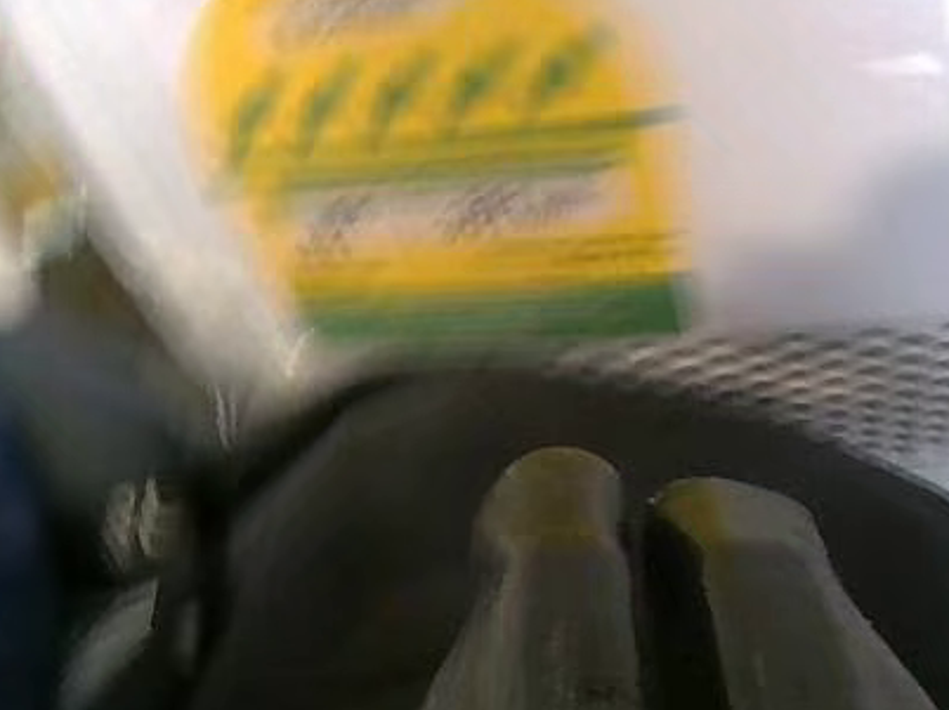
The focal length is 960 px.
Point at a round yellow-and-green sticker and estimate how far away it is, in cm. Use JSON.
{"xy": [444, 119], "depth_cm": 14.1}
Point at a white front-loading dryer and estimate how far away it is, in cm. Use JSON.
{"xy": [919, 48], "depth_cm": 12.6}
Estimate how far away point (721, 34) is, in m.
0.128
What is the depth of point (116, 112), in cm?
15.1
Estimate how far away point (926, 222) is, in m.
0.143
